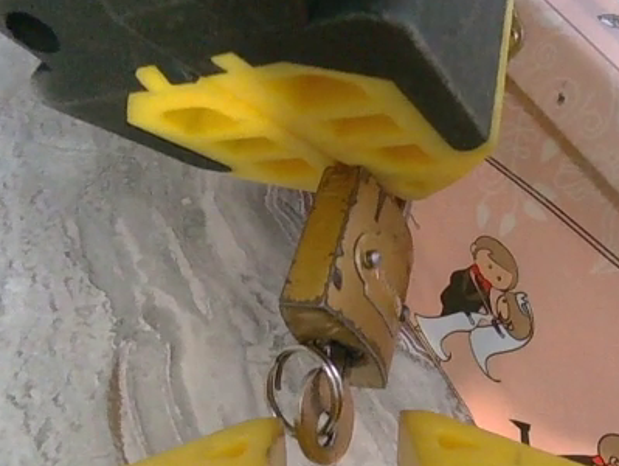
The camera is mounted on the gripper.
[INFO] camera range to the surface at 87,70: 7.1 cm
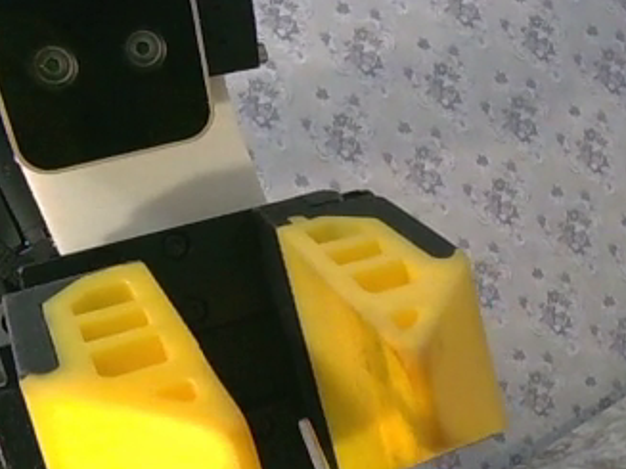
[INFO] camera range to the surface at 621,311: 76.0 cm
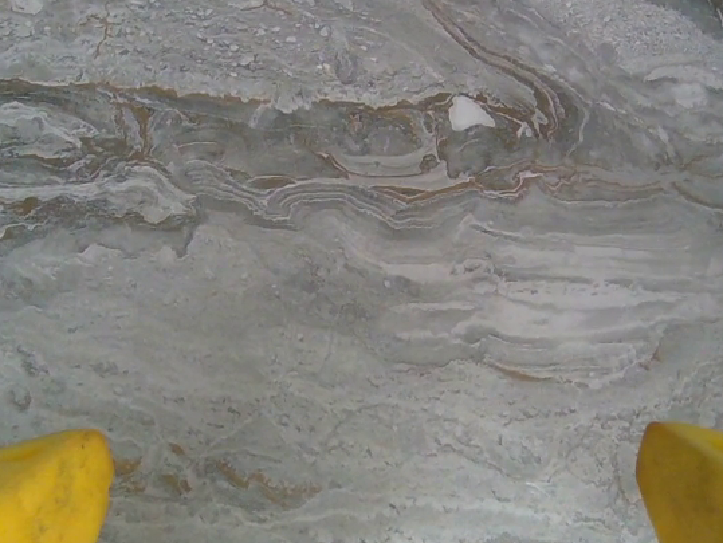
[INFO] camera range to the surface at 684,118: 26.8 cm
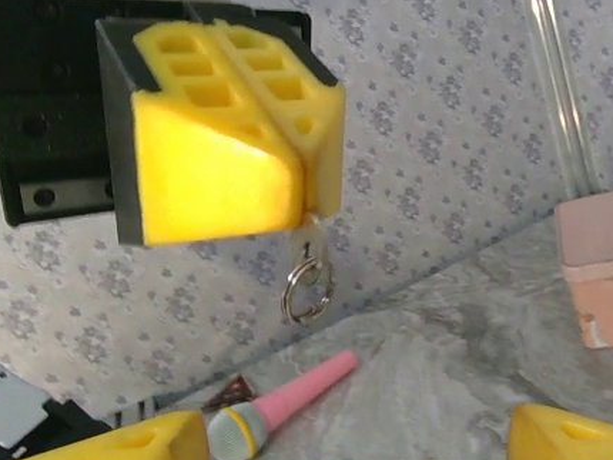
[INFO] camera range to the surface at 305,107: 11.8 cm
